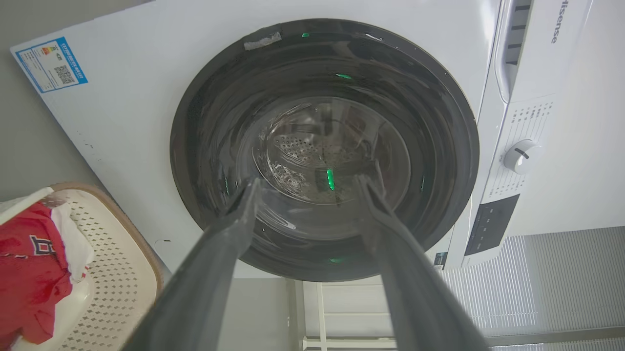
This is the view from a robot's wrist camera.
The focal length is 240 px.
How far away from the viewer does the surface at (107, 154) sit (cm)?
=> Approximately 45.0 centimeters
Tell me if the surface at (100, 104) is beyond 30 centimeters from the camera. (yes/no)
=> Yes
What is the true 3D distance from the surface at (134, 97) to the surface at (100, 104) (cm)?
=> Approximately 7.1 centimeters
